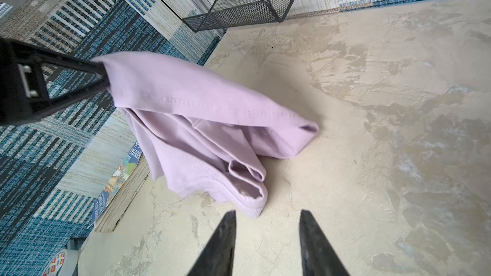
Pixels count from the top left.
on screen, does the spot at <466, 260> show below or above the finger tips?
Below
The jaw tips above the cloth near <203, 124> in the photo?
No
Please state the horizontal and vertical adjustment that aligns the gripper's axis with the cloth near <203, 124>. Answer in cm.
7.6 centimeters to the left, 3.5 centimeters down
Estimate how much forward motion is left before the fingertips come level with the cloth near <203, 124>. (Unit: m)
About 0.149 meters
